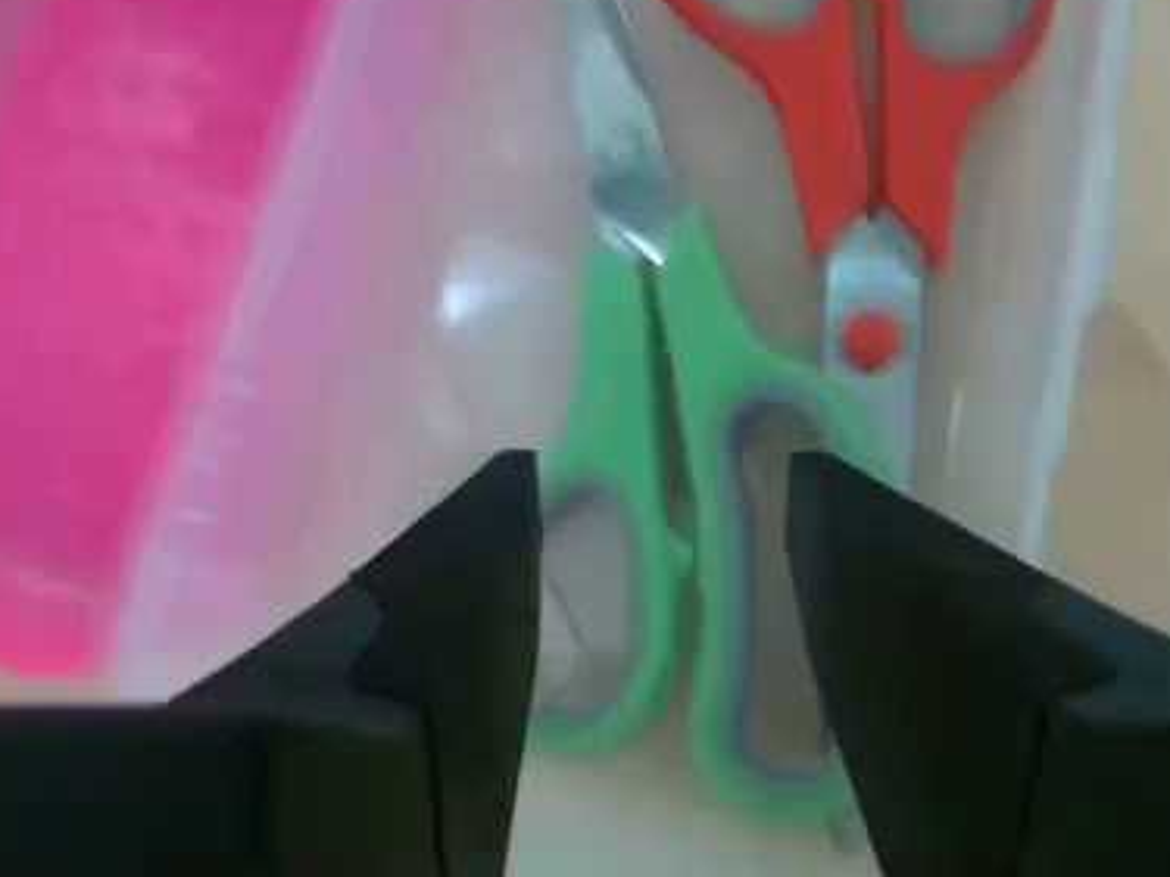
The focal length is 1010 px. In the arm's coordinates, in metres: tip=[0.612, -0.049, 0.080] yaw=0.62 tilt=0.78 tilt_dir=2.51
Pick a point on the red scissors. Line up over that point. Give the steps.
Red scissors: at (875, 179)
Where the gripper would land: (742, 567)
Offset right in the image ≈ 0.027 m
Offset up in the image ≈ 0.063 m
Image right, in the arm's axes = (cos(yaw), sin(yaw)) = (cos(0.62), sin(0.62)) = (0.814, 0.581)
Image up, in the arm's axes = (-sin(yaw), cos(yaw)) = (-0.581, 0.814)
Move = offset right · image right + offset up · image up = 0.027 · (0.814, 0.581) + 0.063 · (-0.581, 0.814) = (-0.015, 0.067) m
Goal = tip + move = (0.612, -0.049) + (-0.015, 0.067) = (0.597, 0.018) m
Length of the move = √((-0.015)² + 0.067²) = 0.069 m
Lined up already (within 0.02 m)? 0.069 ≥ 0.02, so no
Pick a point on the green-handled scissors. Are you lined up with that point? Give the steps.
Green-handled scissors: at (653, 263)
Where the gripper would land: (742, 567)
Offset right in the image ≈ -0.011 m
Offset up in the image ≈ 0.051 m
Image right, in the arm's axes = (cos(yaw), sin(yaw)) = (cos(0.62), sin(0.62)) = (0.814, 0.581)
Image up, in the arm's axes = (-sin(yaw), cos(yaw)) = (-0.581, 0.814)
Move = offset right · image right + offset up · image up = -0.011 · (0.814, 0.581) + 0.051 · (-0.581, 0.814) = (-0.039, 0.035) m
Goal = tip + move = (0.612, -0.049) + (-0.039, 0.035) = (0.573, -0.014) m
Length of the move = √((-0.039)² + 0.035²) = 0.052 m
Lined up (within 0.02 m)? 0.052 ≥ 0.02, so no
